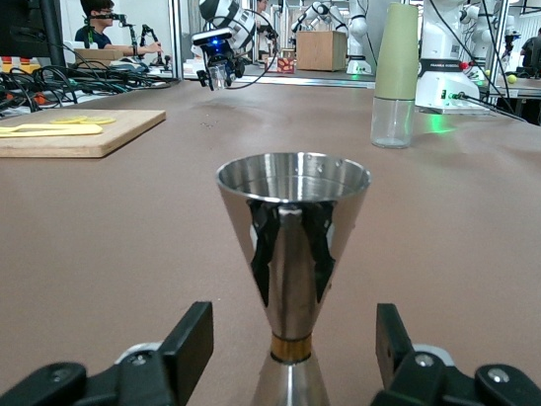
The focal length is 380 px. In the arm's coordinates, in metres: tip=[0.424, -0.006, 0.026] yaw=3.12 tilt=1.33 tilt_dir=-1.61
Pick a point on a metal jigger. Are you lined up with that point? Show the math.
Metal jigger: at (292, 203)
Going straight down, the gripper lands at: (295, 391)
Gap right in the image ≈ 0.001 m
Gap up in the image ≈ -0.044 m, ignoring height (the point only appears above the landing spot because of the viewpoint)
Image right, in the arm's axes = (cos(yaw), sin(yaw)) = (cos(3.12), sin(3.12)) = (-1.000, 0.022)
Image up, in the arm's axes = (-sin(yaw), cos(yaw)) = (-0.022, -1.000)
Move = gap right * image right + gap up * image up = 0.001 * (-1.000, 0.022) + (-0.044) * (-0.022, -1.000) = (0.000, 0.044) m
Target = tip + move = (0.424, -0.006) + (0.000, 0.044) = (0.424, 0.038) m
Length of the move = sqrt(0.000^2 + 0.044^2) = 0.044 m
Lined up (within 0.02 m)? 0.044 >= 0.02, so no
